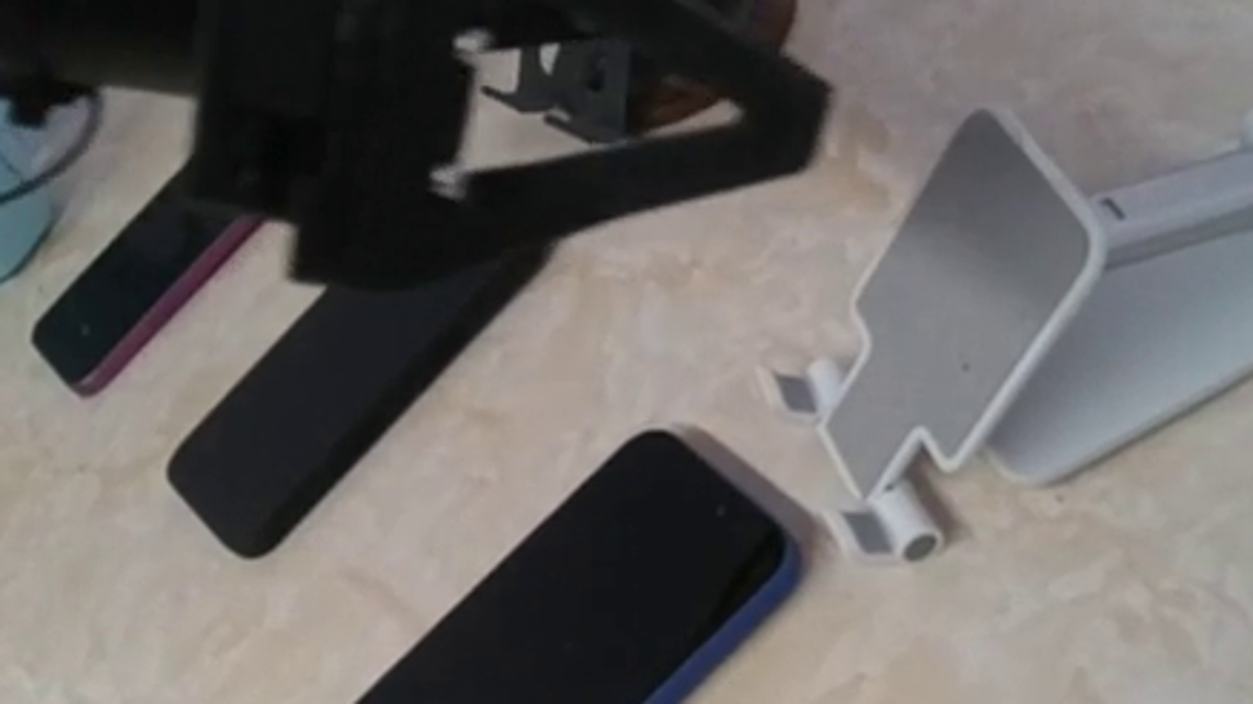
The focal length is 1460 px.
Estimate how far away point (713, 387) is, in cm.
40.9
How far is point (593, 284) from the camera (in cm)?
45.8
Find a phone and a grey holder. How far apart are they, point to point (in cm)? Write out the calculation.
Phone: pixel (653, 573), depth ≈ 36.9 cm
Grey holder: pixel (1042, 321), depth ≈ 30.4 cm
Gap in the image plane ≈ 10.0 cm
Depth gap = 36.9 - 30.4 = 6.5 cm
Distance = √(gap in the image plane² + depth gap²) = √(10.0² + 6.5²) = 11.9 cm
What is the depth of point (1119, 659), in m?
0.31
